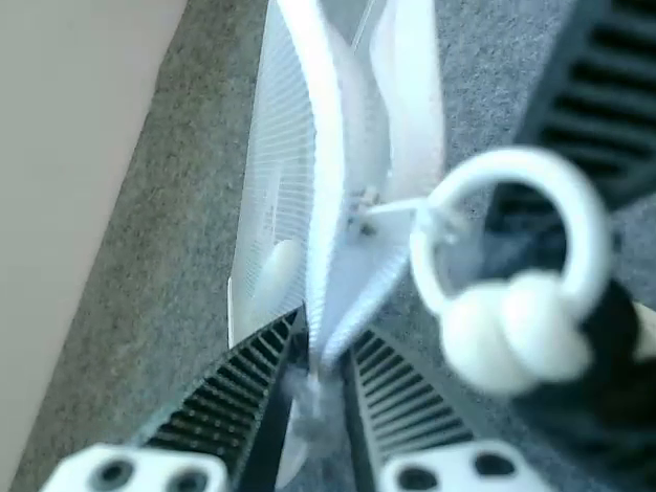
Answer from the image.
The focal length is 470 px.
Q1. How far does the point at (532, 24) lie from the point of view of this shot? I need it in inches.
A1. 9.9 inches

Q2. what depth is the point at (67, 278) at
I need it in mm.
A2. 446 millimetres

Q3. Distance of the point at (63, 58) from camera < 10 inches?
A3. No

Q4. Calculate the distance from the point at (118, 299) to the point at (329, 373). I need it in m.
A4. 0.339 metres

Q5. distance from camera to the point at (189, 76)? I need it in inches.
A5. 18.1 inches

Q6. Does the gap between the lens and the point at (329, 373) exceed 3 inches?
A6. Yes

